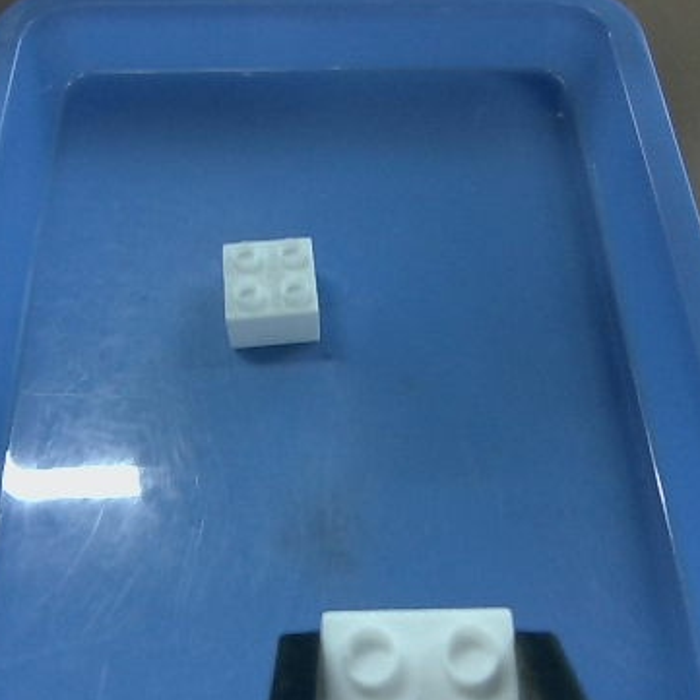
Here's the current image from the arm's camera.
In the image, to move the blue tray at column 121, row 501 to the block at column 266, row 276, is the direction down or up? Up
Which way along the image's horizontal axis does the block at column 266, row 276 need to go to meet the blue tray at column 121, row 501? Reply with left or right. Left
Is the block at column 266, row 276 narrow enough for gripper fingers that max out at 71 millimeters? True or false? True
